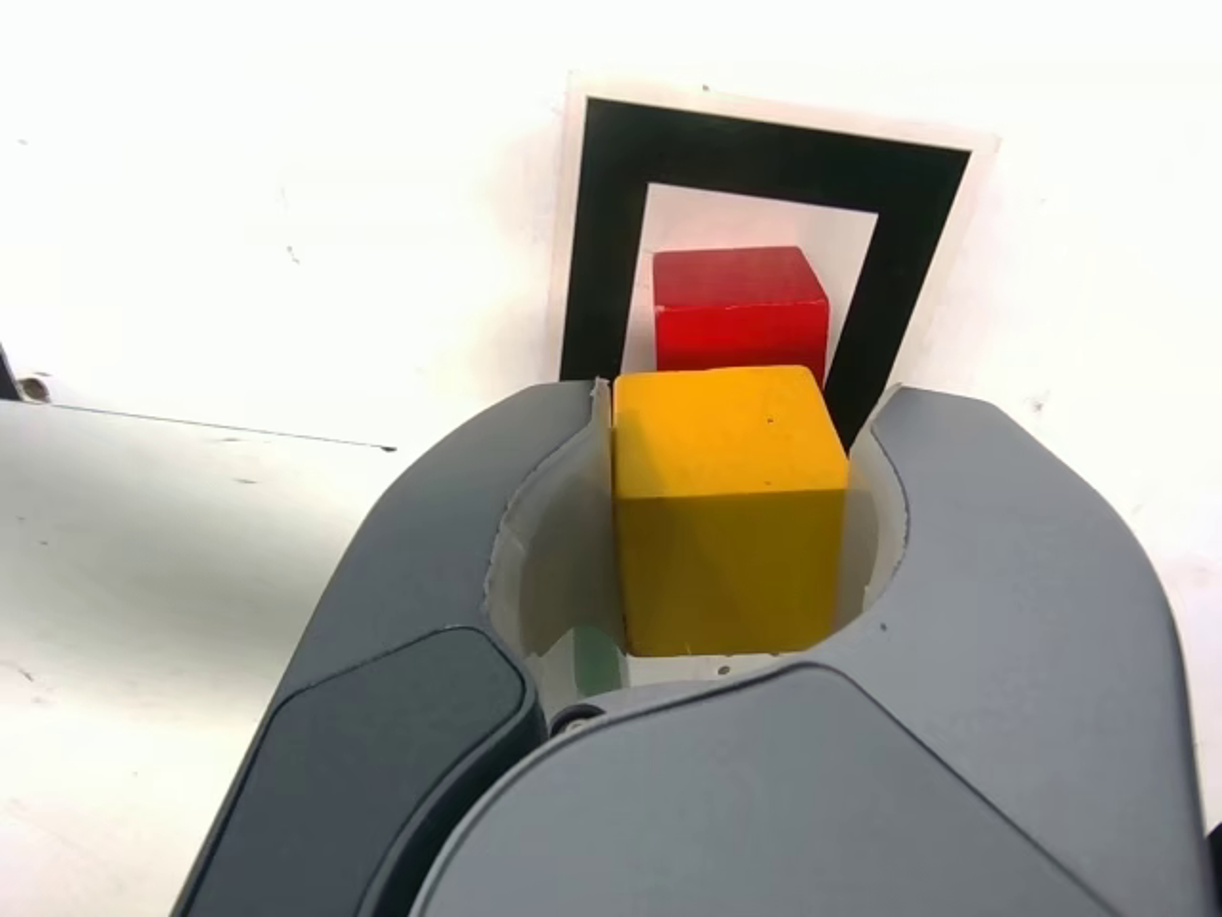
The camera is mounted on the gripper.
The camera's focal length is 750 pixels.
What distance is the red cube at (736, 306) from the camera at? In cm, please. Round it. 17 cm
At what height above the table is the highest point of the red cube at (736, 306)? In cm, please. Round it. 4 cm
